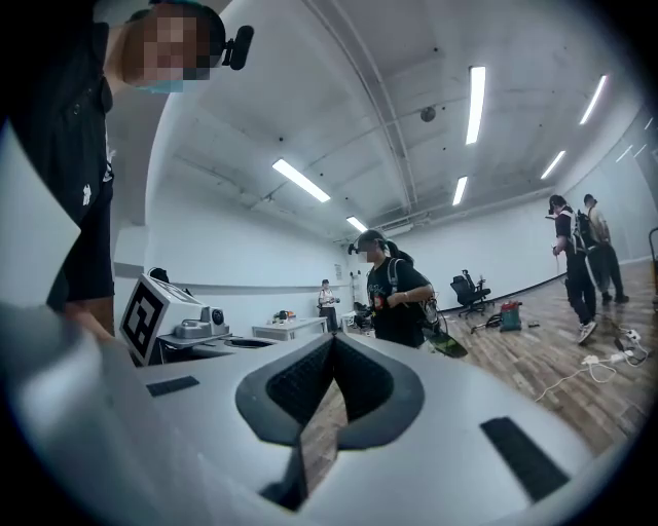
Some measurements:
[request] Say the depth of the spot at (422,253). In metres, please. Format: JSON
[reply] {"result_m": 4.55}
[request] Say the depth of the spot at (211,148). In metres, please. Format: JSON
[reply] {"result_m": 1.69}
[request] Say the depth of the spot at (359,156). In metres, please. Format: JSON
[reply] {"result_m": 2.55}
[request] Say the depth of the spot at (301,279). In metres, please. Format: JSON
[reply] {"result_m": 3.90}
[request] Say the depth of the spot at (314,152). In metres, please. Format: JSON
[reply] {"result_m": 2.31}
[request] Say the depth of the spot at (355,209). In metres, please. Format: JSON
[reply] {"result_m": 4.17}
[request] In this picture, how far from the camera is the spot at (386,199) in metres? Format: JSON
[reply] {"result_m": 3.97}
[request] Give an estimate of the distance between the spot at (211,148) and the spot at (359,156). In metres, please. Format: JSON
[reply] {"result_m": 2.50}
